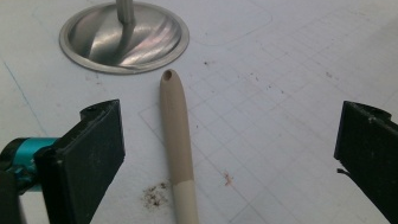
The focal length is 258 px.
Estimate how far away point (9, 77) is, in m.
0.241
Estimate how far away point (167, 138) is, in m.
0.209
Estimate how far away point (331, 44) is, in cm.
34.9
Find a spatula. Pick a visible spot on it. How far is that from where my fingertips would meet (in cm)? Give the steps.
Where the fingertips would meet: at (225, 117), depth ≈ 11.4 cm
Spatula: at (179, 154), depth ≈ 19.8 cm
Forward = object depth - fingertip depth = 19.8 - 11.4 = 8.4 cm
Right of the fingertips ≈ -2.8 cm
Down from the fingertips ≈ 3.4 cm
Total distance = sqrt(forward^2 + right^2 + down^2) = sqrt(8.4^2 + (-2.8)^2 + 3.4^2) = 9.5 cm
